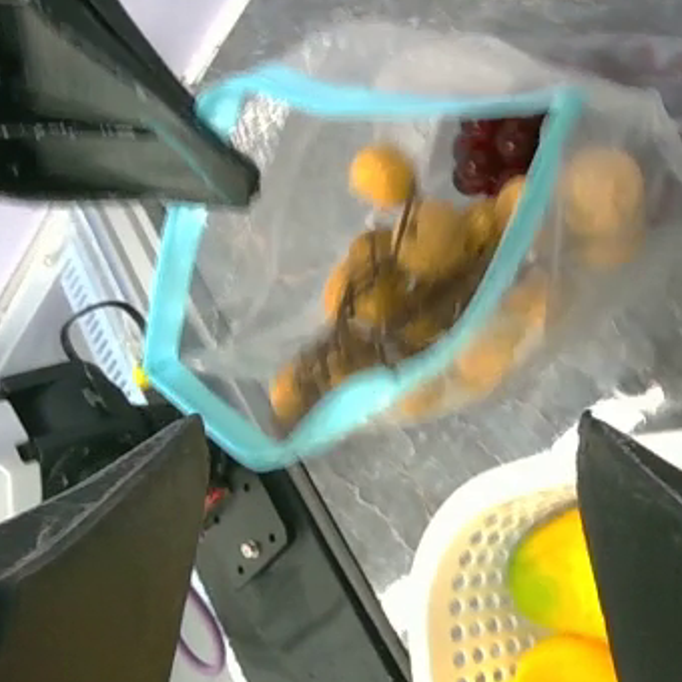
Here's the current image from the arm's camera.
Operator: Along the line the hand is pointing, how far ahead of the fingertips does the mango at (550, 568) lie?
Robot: Approx. 6.0 centimeters
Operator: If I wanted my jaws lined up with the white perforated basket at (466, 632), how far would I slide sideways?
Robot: Right by 3.2 centimeters
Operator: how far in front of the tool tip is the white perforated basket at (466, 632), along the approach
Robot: Approx. 4.6 centimeters
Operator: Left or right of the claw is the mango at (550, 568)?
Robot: Right
